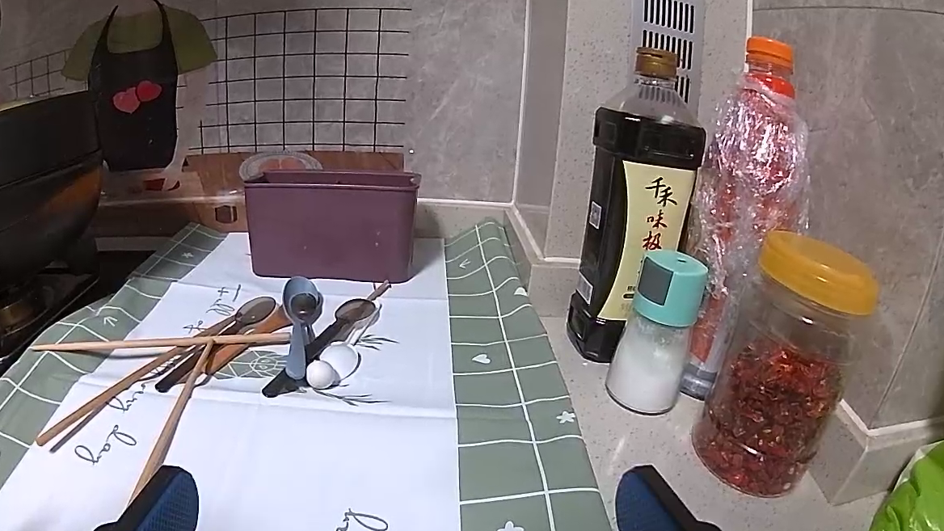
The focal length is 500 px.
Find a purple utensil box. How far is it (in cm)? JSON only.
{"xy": [313, 221], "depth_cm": 50.3}
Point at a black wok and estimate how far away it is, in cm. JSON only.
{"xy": [35, 160], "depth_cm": 31.9}
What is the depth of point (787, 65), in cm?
24.3
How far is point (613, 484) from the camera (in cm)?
28.3
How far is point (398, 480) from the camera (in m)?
0.279
